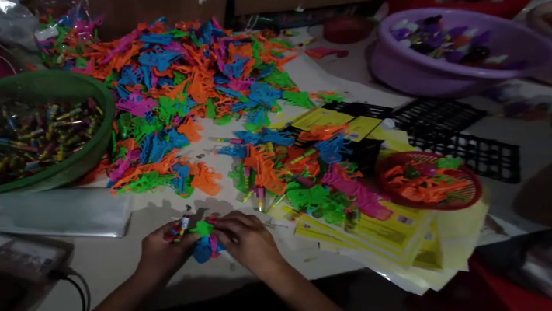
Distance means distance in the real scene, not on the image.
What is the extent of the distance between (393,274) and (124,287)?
1.281ft

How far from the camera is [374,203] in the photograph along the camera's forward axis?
48.6cm

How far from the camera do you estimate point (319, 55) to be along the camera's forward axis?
2.710ft

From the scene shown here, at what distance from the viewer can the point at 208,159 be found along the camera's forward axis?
498 mm

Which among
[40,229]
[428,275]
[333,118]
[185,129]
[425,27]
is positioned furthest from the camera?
[425,27]

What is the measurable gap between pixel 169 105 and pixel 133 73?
0.119 meters

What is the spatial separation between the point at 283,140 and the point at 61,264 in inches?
19.57

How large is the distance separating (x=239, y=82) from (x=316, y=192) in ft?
1.248

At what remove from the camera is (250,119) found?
1.928 ft

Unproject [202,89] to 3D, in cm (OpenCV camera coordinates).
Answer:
(-15.2, -18.5, 52.0)

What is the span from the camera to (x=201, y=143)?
52.1 cm

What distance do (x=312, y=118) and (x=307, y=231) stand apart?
0.325m

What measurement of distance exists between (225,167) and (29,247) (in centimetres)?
39.3

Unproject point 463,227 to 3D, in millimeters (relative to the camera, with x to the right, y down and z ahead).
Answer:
(282, 158, 505)

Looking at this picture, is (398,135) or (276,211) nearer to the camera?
(276,211)

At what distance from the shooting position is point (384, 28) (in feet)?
2.289

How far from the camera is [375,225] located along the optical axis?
1.528 feet

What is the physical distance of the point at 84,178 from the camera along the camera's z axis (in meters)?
0.389

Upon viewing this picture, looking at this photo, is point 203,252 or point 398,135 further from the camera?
point 398,135

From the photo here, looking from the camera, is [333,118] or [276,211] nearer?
[276,211]

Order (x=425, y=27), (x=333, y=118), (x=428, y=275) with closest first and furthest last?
1. (x=428, y=275)
2. (x=333, y=118)
3. (x=425, y=27)

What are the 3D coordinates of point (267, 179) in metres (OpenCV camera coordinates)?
(-0.015, 0.054, 0.444)

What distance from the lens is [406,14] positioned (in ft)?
2.498
